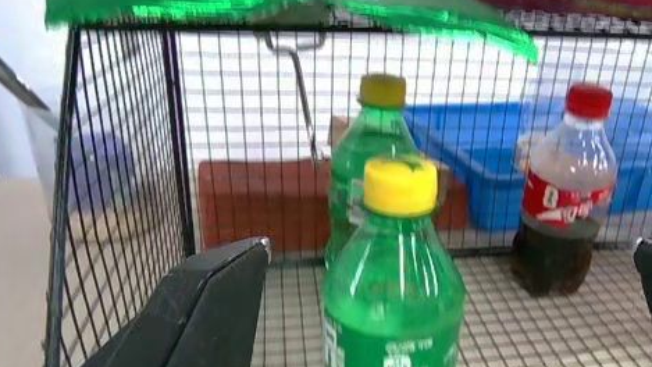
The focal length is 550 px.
Q: Give me the width of the cola bottle, please.
A: 5.9 cm, roughly.
Q: How long is the cola bottle please?
A: Looks like 15.5 cm.
Q: How far off is the cola bottle from whoever took this picture?
A: Close to 37.8 cm.
